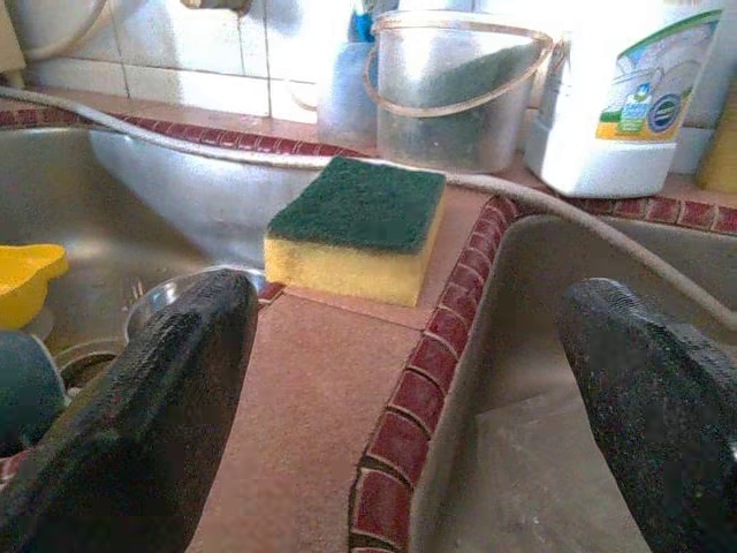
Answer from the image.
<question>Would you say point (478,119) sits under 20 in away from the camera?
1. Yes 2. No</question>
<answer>1</answer>
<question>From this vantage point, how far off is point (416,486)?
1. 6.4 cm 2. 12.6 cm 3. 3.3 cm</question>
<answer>2</answer>
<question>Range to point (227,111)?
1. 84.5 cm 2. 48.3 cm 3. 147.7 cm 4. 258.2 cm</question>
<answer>2</answer>
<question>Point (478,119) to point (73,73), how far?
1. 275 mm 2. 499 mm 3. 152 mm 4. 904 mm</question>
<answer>2</answer>
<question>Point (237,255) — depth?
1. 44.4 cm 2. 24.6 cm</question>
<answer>1</answer>
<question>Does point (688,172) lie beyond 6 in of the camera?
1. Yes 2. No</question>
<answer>1</answer>
